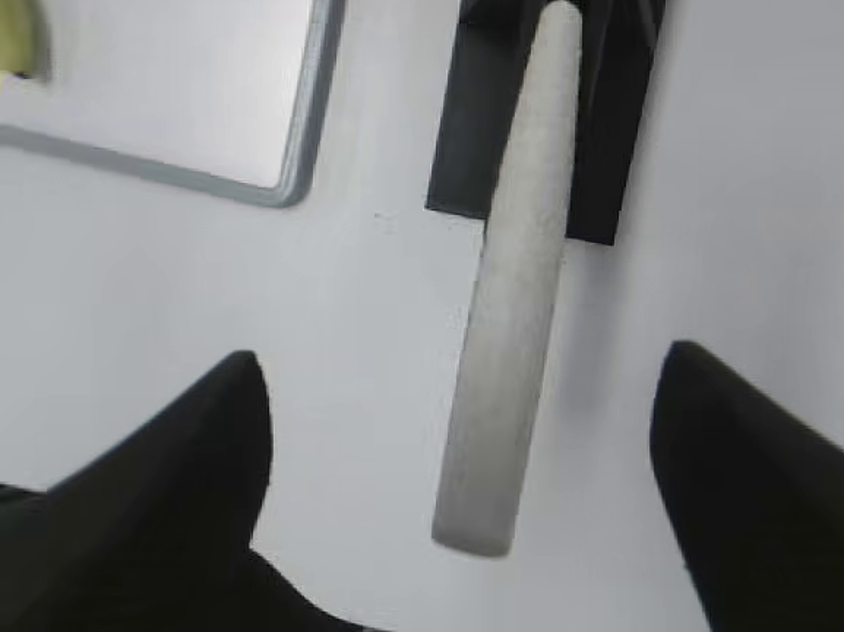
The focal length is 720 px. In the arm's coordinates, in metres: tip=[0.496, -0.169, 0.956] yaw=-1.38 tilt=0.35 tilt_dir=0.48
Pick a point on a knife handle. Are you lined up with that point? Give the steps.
Knife handle: pixel (518, 283)
Going straight down, the gripper lands at: (478, 352)
Gap right in the picture ≈ 0.009 m
Gap up in the picture ≈ 0.016 m
Picture right, in the arm's axes = (cos(yaw), sin(yaw)) = (cos(-1.38), sin(-1.38)) = (0.190, -0.982)
Picture up, in the arm's axes = (-sin(yaw), cos(yaw)) = (0.982, 0.190)
Move = gap right × picture right + gap up × picture up = 0.009 × (0.190, -0.982) + 0.016 × (0.982, 0.190) = (0.017, -0.006) m
Goal = tip + move = (0.496, -0.169) + (0.017, -0.006) = (0.513, -0.175) m
Length of the move = √(0.017² + (-0.006)²) = 0.018 m
Lined up (within 0.02 m)? 0.018 < 0.02, so yes
